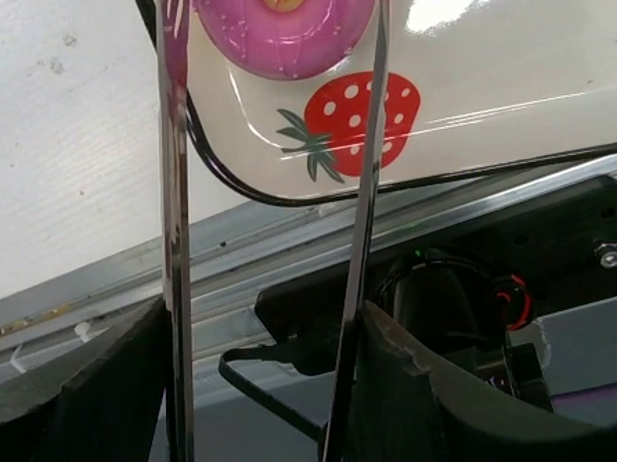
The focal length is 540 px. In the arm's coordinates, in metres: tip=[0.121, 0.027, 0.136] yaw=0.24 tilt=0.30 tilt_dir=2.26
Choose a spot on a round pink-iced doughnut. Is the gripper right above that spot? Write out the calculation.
Round pink-iced doughnut: at (299, 36)
Where the gripper would land: (308, 133)
Offset right in the image ≈ -0.002 m
Offset up in the image ≈ 0.051 m
Image right, in the arm's axes = (cos(yaw), sin(yaw)) = (cos(0.24), sin(0.24)) = (0.971, 0.238)
Image up, in the arm's axes = (-sin(yaw), cos(yaw)) = (-0.238, 0.971)
Move = offset right × image right + offset up × image up = -0.002 × (0.971, 0.238) + 0.051 × (-0.238, 0.971) = (-0.014, 0.049) m
Goal = tip + move = (0.121, 0.027) + (-0.014, 0.049) = (0.107, 0.076) m
Distance to move = √((-0.014)² + 0.049²) = 0.051 m
Lined up (within 0.02 m)? 0.051 ≥ 0.02, so no
